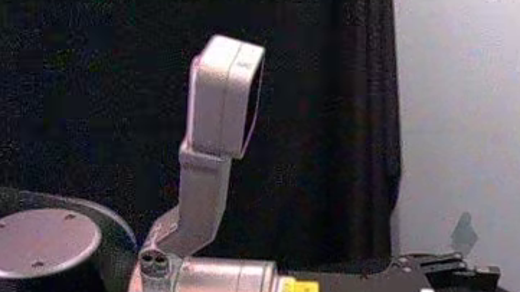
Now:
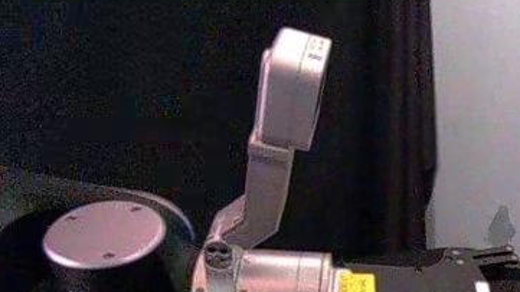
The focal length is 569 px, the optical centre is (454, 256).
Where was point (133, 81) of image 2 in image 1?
[86, 83]
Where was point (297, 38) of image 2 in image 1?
[228, 45]
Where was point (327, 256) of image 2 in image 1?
[270, 265]
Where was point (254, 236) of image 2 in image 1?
[190, 245]
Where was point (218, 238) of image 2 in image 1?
[153, 246]
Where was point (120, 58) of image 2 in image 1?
[72, 59]
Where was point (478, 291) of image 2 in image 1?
out of view
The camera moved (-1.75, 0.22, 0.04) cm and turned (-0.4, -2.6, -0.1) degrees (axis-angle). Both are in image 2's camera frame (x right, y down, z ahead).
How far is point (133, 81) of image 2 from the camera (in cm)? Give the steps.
Same point in image 1: (86, 83)
Lens distortion: too large to triangulate
Depth by eye ≈ 80.9 cm
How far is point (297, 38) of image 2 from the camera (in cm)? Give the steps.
Same point in image 1: (228, 45)
Lens distortion: small
Without the rotation = (228, 45) rotated by (0.4, 2.6, 0.1) degrees = (257, 44)
Parallax in x = 257 − 297 = -40 px
Pixels from centre = 257 − 454 = -197 px
Depth = (focal length × move right − pixels from centre × move ahead) ÷ parallax = (569 × (-1.75) − (-197) × 0.04) ÷ (-40) = (-995.75 − (-7.88)) ÷ (-40) = -987.87 ÷ (-40) = 24.7 cm
